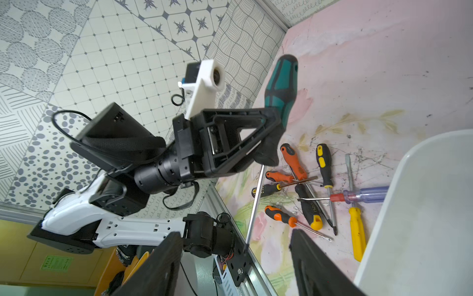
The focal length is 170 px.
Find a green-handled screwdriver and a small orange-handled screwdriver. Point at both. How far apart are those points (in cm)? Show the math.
Green-handled screwdriver: at (281, 87), depth ≈ 16.6 cm
Small orange-handled screwdriver: at (273, 212), depth ≈ 37.7 cm
Gap in the image plane ≈ 20.1 cm
Depth gap = 37.7 - 16.6 = 21.1 cm
Total distance = √(gap in the image plane² + depth gap²) = √(20.1² + 21.1²) = 29.1 cm
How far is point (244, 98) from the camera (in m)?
0.74
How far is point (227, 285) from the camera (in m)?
0.43
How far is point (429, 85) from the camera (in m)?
0.25
